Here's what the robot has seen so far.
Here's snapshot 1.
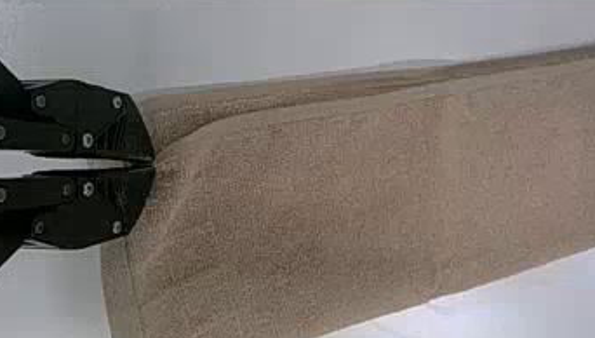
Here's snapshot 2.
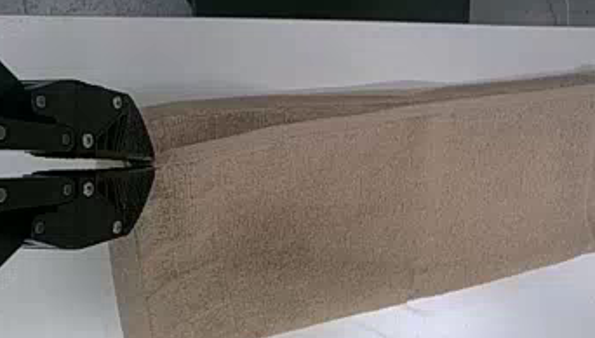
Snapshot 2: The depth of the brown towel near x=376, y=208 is 291 mm.
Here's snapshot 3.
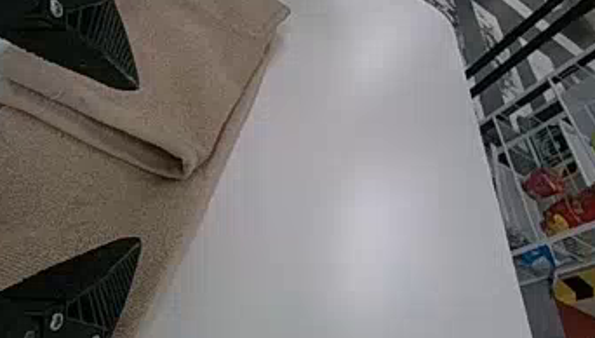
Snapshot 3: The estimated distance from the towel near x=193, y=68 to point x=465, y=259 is 364 mm.
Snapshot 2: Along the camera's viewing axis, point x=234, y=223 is 256 mm out.
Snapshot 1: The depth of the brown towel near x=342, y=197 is 251 mm.
